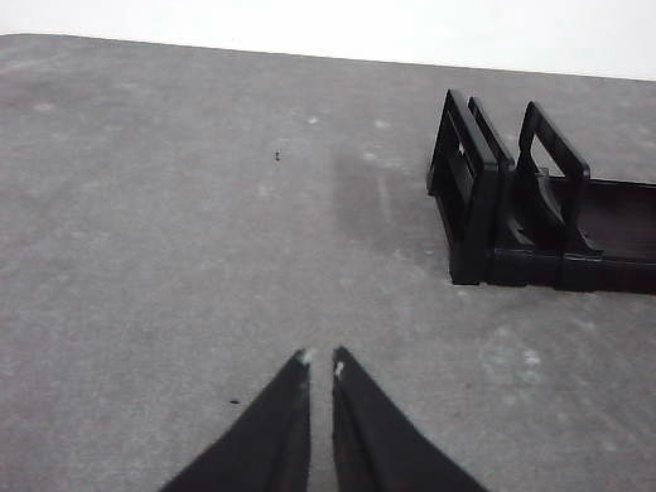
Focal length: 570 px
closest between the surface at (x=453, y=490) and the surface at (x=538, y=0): the surface at (x=453, y=490)
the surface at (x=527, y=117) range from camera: 402 millimeters
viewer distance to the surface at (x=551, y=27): 688 millimeters
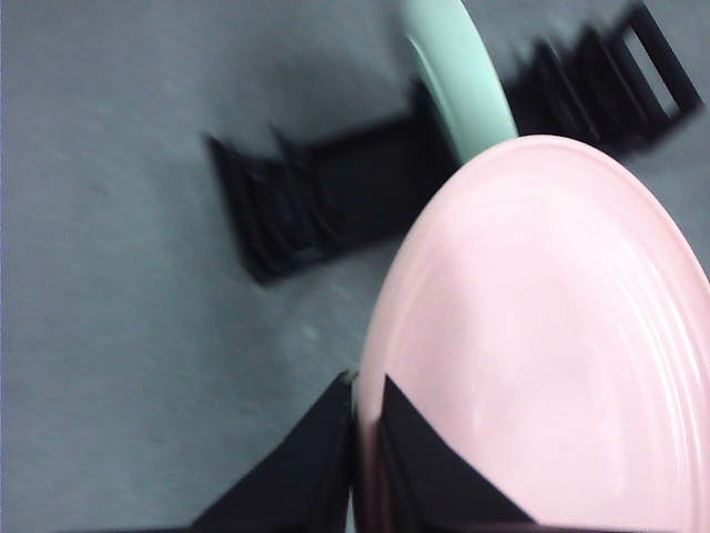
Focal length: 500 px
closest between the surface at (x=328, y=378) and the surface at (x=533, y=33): the surface at (x=328, y=378)
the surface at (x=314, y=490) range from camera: 76 millimeters
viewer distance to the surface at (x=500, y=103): 301 millimeters
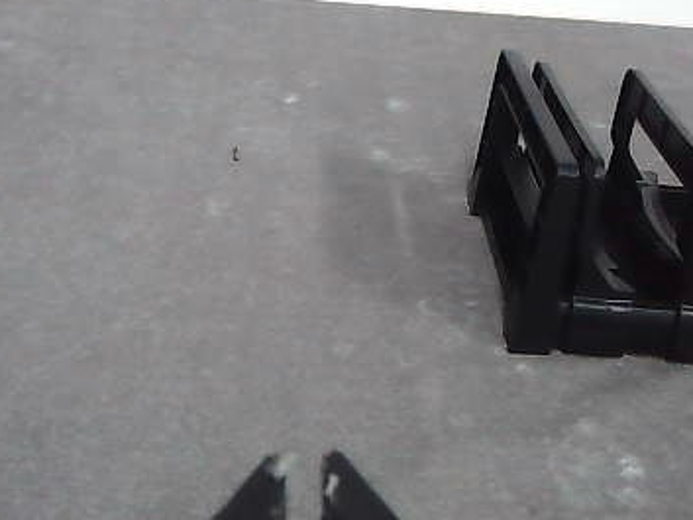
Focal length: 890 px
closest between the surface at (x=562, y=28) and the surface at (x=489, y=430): the surface at (x=489, y=430)
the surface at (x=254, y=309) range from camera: 351 millimeters
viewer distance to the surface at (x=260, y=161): 461 millimeters
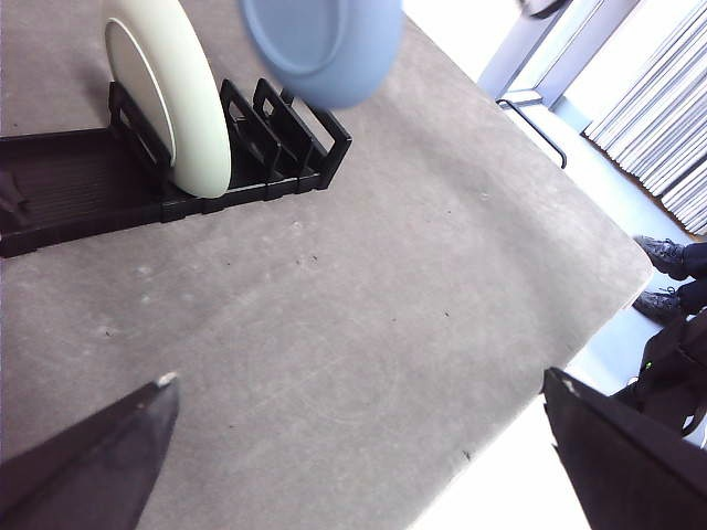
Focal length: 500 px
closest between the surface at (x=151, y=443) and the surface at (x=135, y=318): the surface at (x=151, y=443)
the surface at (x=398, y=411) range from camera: 463 millimeters
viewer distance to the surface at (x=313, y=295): 503 millimeters
